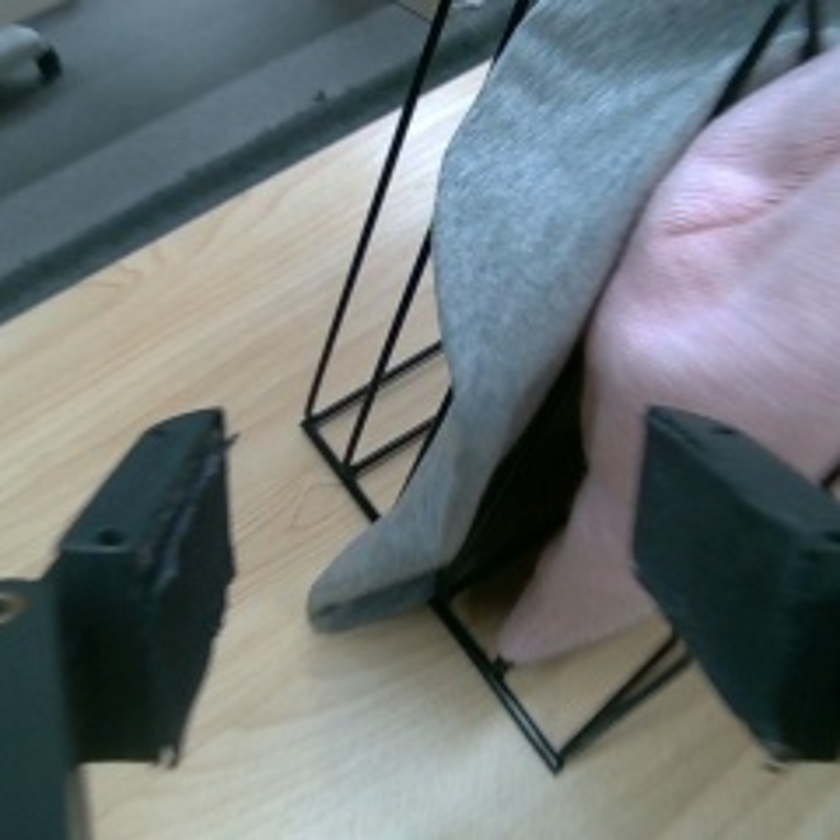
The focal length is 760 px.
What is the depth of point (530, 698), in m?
0.245
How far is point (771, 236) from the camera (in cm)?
12.3
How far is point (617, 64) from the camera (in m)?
0.152
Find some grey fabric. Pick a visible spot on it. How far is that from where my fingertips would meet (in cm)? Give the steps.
Where the fingertips would meet: at (419, 470), depth ≈ 11.4 cm
Grey fabric: at (607, 78), depth ≈ 15.2 cm
Forward = object depth − fingertip depth = 15.2 − 11.4 = 3.8 cm
Right of the fingertips ≈ 4.1 cm
Down from the fingertips ≈ -7.6 cm
Straight-line distance = √(forward² + right² + down²) = √(3.8² + 4.1² + (-7.6)²) = 9.4 cm
